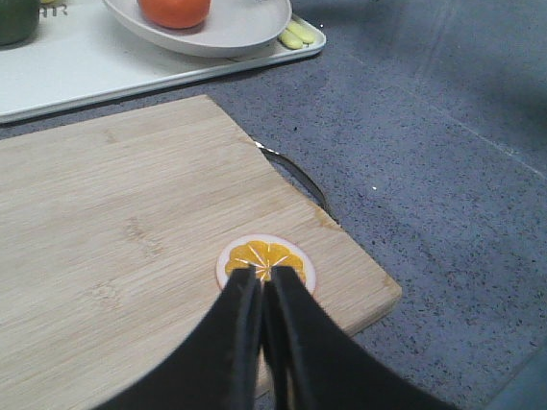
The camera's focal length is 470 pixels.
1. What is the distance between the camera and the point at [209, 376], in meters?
0.071 meters
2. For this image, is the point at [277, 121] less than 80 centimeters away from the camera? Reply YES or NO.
YES
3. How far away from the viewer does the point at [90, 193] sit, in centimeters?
30.6 centimeters
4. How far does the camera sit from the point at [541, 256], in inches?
13.6 inches
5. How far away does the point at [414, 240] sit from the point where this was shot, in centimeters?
33.9 centimeters
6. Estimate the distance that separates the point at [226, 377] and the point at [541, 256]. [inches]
13.4 inches
